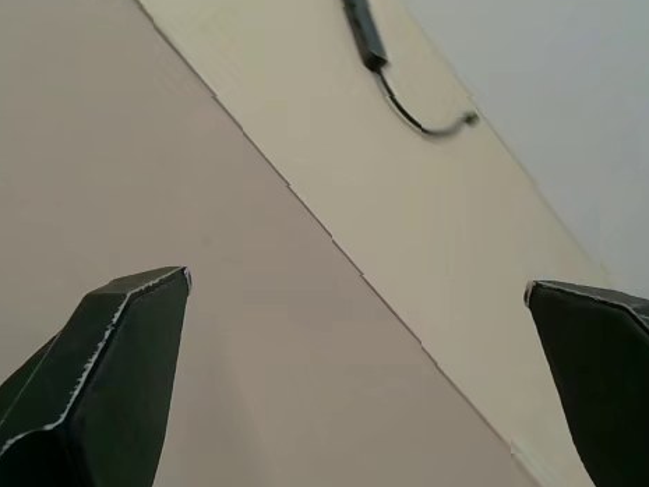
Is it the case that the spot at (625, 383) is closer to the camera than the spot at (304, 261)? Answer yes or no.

yes

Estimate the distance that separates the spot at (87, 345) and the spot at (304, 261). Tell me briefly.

About 178 mm.

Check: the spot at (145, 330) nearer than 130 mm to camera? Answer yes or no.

yes

